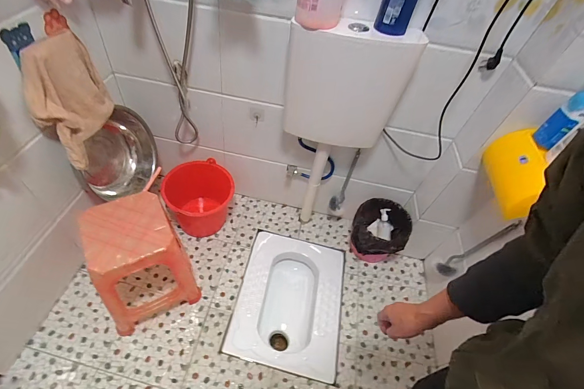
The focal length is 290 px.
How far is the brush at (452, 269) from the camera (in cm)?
102.5
